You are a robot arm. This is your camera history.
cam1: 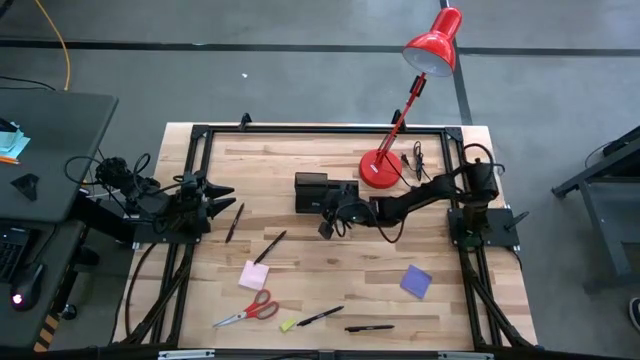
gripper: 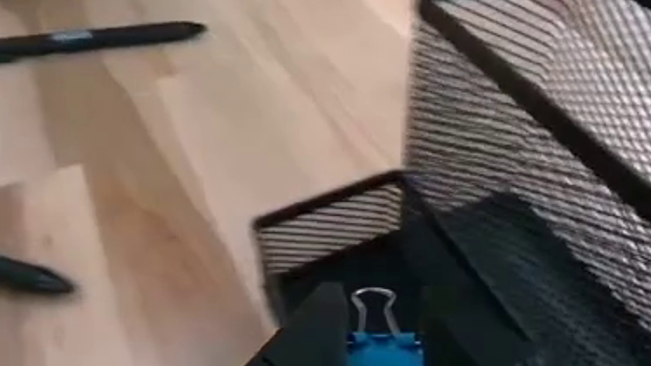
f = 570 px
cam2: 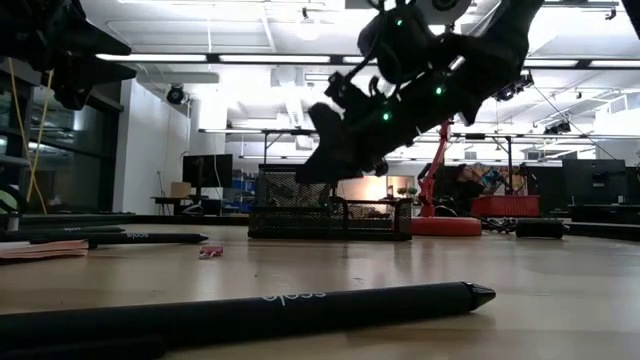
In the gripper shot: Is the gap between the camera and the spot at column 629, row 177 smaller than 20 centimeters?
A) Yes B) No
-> A
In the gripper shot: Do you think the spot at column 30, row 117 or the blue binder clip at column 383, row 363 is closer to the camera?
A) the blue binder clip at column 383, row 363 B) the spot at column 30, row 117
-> A
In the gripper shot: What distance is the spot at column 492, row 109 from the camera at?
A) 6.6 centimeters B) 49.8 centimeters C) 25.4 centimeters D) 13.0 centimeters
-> D
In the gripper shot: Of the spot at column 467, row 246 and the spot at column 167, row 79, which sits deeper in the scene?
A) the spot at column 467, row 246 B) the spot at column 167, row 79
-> B
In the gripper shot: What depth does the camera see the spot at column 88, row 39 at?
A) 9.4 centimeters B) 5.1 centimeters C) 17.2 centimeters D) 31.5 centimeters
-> D
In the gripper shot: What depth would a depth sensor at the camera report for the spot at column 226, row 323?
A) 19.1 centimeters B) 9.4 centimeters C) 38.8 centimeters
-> A
